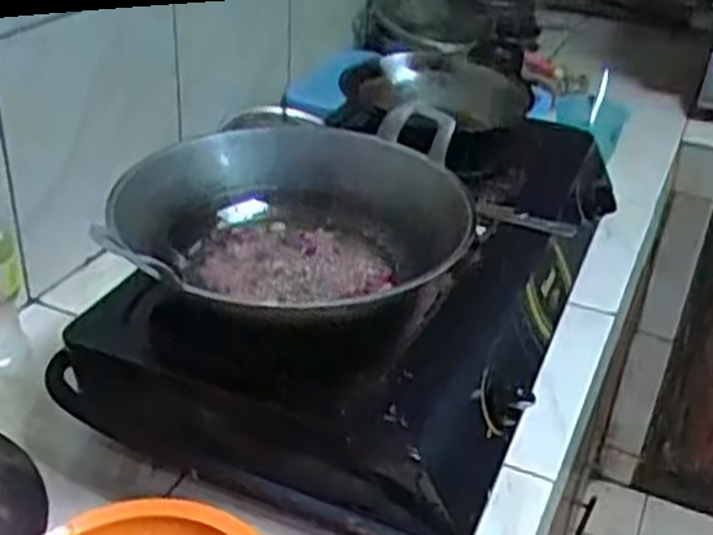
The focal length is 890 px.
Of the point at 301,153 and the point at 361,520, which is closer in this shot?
the point at 361,520

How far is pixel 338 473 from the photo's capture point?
710 millimetres

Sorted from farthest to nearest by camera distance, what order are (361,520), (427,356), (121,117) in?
(121,117) → (427,356) → (361,520)

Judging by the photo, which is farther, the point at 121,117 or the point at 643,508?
the point at 643,508

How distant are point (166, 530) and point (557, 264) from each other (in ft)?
1.630

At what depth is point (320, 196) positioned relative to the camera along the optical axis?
88.8 cm

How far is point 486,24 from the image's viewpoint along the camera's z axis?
59.34 inches

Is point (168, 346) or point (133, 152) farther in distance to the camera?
point (133, 152)

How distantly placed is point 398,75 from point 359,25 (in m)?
0.403

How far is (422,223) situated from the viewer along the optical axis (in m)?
0.800

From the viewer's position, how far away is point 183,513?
2.256 ft

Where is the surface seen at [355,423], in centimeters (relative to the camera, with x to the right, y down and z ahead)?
(-0.1, 12.2, 69.3)

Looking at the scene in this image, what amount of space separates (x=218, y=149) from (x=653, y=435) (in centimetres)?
125.3

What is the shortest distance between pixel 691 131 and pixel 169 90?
934mm

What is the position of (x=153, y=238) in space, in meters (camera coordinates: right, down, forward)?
(-0.165, -0.024, 0.727)

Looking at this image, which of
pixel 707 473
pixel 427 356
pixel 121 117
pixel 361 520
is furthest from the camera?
pixel 707 473

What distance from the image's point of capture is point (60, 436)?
80.9 cm

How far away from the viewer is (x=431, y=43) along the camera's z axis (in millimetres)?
1531

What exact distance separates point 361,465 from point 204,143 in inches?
12.06

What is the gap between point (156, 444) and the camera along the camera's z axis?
2.446 ft

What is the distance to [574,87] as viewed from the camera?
1460mm

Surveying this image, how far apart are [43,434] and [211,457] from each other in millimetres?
184

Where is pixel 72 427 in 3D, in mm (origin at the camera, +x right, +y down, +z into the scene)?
(-256, 144, 805)
